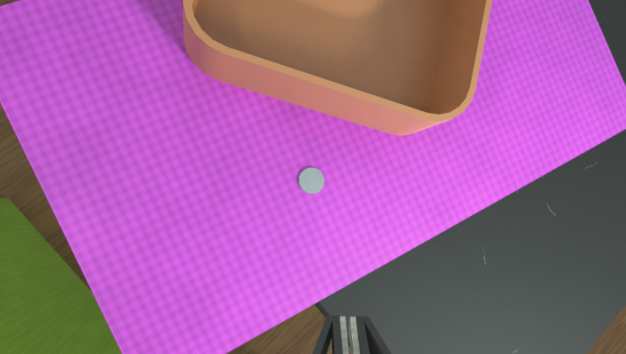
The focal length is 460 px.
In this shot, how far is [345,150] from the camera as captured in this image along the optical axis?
0.421 metres

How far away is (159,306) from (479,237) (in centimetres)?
30.1

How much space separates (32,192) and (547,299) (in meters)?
1.140

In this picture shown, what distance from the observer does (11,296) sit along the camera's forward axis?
744 millimetres

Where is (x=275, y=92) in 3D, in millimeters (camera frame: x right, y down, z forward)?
(-32, -72, 391)

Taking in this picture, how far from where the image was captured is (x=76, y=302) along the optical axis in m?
0.991

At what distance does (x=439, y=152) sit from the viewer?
0.446 meters

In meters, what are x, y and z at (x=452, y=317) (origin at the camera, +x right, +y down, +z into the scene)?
(0.133, 0.133, 0.435)

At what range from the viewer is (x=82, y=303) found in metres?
1.017

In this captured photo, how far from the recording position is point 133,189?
1.213 feet

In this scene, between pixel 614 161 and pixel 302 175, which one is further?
pixel 614 161

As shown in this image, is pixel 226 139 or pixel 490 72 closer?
pixel 226 139

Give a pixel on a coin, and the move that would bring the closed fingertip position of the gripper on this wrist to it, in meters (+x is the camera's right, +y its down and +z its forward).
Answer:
[311,181], offset (-0.010, -0.033, 0.292)

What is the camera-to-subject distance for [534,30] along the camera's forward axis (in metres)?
0.489

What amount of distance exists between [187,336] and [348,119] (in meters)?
0.231

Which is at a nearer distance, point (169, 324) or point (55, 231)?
point (169, 324)

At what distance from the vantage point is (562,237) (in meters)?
0.476

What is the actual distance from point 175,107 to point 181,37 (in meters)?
0.060
